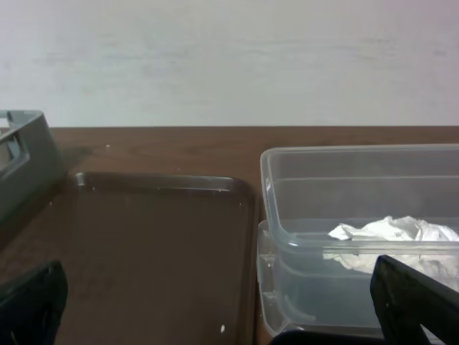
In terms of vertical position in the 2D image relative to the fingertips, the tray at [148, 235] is further up.
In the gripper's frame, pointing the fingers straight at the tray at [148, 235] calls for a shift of 0.074 m left and 0.143 m down.
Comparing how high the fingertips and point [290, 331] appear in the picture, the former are higher.
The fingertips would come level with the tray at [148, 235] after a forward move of 0.221 m.
